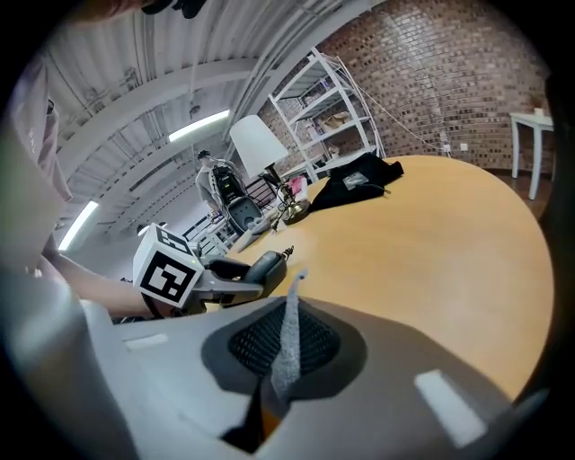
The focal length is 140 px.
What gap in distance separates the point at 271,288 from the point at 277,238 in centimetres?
22.0

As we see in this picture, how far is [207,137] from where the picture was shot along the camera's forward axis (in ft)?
9.294

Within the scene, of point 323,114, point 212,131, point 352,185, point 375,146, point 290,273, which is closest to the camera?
point 290,273

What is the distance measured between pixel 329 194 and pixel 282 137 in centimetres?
301.5

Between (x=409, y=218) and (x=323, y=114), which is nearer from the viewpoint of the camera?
(x=409, y=218)

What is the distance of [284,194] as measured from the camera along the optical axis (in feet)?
1.627

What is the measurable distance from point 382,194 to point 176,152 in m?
4.109

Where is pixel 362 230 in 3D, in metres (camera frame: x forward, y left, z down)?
(0.274, -0.160, 0.002)

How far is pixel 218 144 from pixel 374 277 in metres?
5.005

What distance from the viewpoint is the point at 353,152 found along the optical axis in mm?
1859

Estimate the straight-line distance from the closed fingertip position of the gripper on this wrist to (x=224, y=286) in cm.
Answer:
11.8

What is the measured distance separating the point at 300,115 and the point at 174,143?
283.4 cm

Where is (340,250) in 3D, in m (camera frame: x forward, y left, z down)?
(0.265, -0.106, 0.043)

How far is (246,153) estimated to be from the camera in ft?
1.255

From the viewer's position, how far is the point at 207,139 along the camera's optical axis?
118.58 inches

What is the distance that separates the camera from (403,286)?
14.2 centimetres

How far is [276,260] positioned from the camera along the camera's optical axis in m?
0.264

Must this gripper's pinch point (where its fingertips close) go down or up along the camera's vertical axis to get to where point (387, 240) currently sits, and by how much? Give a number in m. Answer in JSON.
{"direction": "up", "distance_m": 0.033}

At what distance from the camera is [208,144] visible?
10.699 feet

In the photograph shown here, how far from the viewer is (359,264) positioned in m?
0.213

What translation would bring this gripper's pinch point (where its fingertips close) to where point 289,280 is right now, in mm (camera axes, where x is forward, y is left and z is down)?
(162, -8, 53)

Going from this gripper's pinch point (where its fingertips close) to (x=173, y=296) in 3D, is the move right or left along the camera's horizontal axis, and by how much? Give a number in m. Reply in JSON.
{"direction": "left", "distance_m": 0.135}

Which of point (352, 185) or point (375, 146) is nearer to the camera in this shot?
point (352, 185)

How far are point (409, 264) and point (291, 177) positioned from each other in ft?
9.072

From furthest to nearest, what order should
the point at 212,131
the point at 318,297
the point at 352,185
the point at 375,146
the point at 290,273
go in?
the point at 212,131 > the point at 375,146 > the point at 352,185 > the point at 290,273 > the point at 318,297

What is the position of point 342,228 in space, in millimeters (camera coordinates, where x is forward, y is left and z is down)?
(317, -131, -2)
